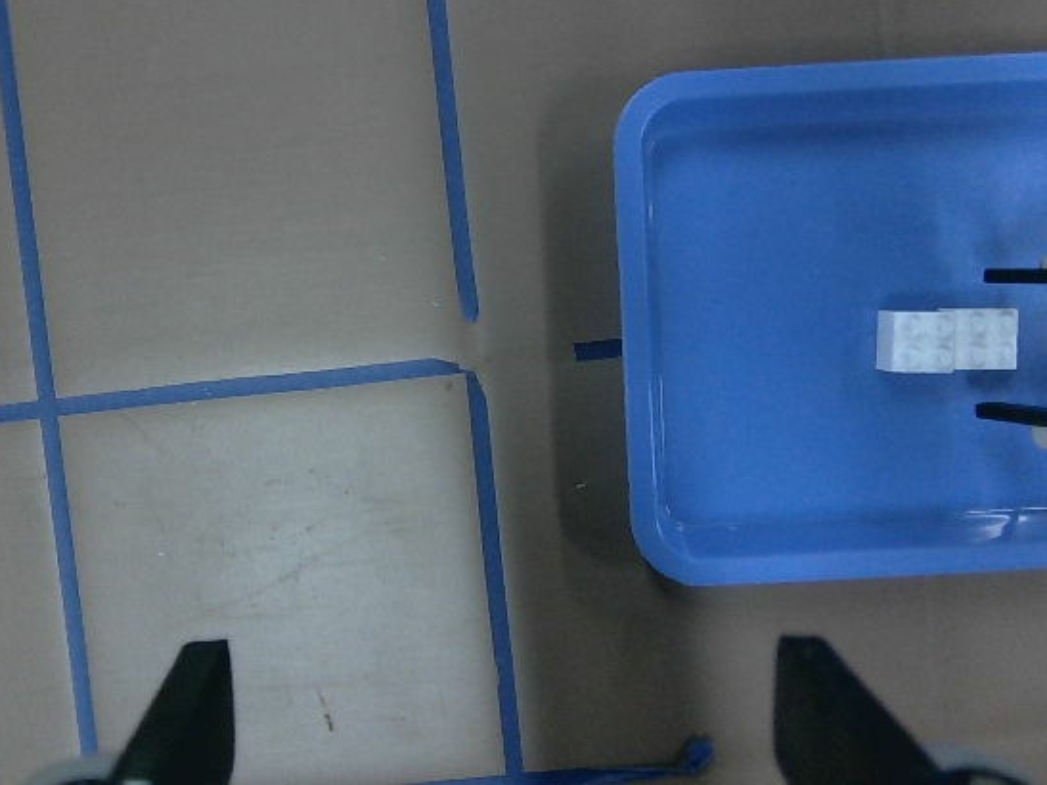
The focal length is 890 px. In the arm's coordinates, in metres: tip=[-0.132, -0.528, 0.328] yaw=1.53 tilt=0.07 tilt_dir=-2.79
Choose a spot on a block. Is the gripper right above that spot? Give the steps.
Block: at (913, 339)
Where the gripper would land: (478, 405)
Offset right in the image ≈ 0.229 m
Offset up in the image ≈ 0.037 m
Image right, in the arm's axes = (cos(yaw), sin(yaw)) = (cos(1.53), sin(1.53)) = (0.041, 0.999)
Image up, in the arm's axes = (-sin(yaw), cos(yaw)) = (-0.999, 0.041)
Move = offset right · image right + offset up · image up = 0.229 · (0.041, 0.999) + 0.037 · (-0.999, 0.041) = (-0.028, 0.230) m
Goal = tip + move = (-0.132, -0.528) + (-0.028, 0.230) = (-0.160, -0.298) m
Distance to move = √((-0.028)² + 0.230²) = 0.232 m
Lined up (within 0.02 m)? 0.232 ≥ 0.02, so no
